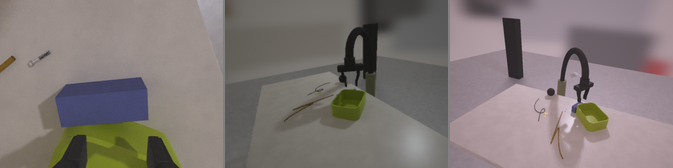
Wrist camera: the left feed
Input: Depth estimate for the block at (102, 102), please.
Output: ~0.191 metres
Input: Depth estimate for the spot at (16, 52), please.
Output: ~0.227 metres
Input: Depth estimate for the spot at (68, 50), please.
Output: ~0.225 metres
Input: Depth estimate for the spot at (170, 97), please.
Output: ~0.239 metres
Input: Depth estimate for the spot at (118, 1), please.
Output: ~0.211 metres
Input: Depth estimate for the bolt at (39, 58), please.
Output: ~0.223 metres
